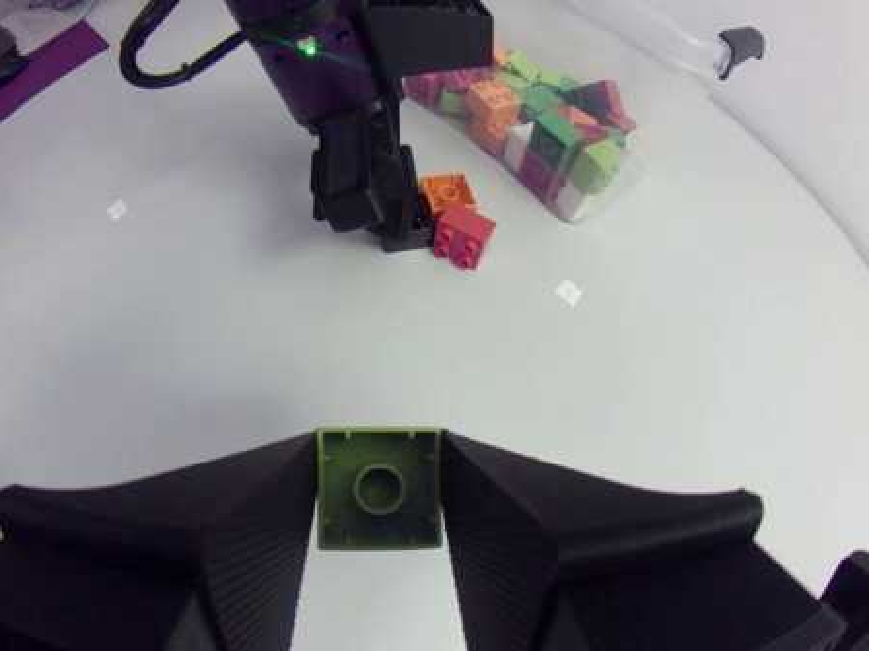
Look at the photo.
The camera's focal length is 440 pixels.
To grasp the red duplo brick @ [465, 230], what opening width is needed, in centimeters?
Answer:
around 3.0 cm
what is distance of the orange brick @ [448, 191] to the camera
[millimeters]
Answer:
around 285 mm
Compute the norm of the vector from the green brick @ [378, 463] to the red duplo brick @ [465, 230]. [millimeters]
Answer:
around 182 mm
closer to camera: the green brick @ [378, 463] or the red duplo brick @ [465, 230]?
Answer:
the green brick
